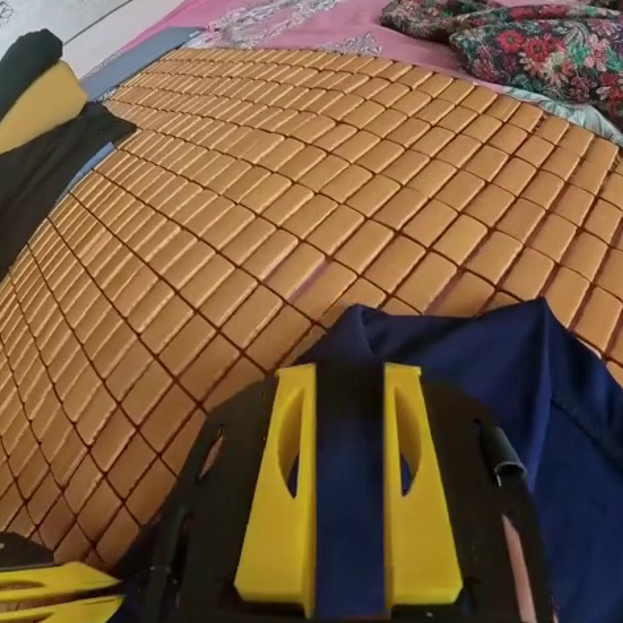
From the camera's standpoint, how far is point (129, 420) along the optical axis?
0.207 m

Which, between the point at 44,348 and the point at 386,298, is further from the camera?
the point at 44,348

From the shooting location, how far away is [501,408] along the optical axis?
0.143m

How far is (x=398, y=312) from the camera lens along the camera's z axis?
19.5 cm

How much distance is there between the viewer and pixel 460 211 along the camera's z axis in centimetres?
22.1

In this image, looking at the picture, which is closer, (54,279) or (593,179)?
(593,179)

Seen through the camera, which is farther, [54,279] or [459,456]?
[54,279]

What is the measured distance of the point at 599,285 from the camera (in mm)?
171

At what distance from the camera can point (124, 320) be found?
9.76 inches

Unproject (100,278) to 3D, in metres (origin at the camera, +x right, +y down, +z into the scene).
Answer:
(-0.172, -0.031, 0.280)

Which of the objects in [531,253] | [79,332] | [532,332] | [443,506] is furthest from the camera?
[79,332]

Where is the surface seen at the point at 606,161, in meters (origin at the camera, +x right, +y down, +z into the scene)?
(0.217, -0.125, 0.214)

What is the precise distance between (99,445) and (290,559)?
0.658 feet

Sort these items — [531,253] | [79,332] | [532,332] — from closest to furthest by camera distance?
[532,332] < [531,253] < [79,332]

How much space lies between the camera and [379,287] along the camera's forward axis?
8.17 inches

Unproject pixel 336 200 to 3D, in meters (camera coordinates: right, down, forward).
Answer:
(0.016, -0.076, 0.250)

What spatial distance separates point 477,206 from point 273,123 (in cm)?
20.4

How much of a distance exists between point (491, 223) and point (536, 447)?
0.453 ft

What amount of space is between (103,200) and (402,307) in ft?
1.059

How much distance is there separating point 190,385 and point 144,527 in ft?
0.280

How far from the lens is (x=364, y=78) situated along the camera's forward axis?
1.078 ft

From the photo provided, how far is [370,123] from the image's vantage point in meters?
0.288

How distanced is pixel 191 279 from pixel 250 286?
47 millimetres
